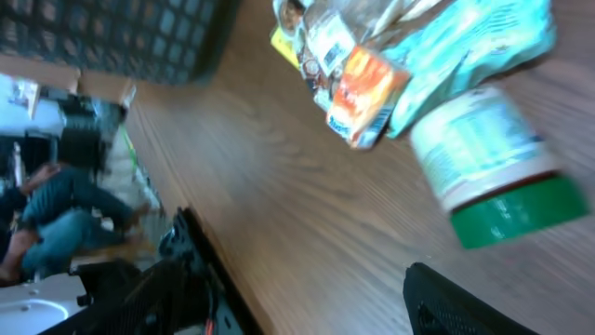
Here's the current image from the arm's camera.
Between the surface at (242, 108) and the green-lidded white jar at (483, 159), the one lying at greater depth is the surface at (242, 108).
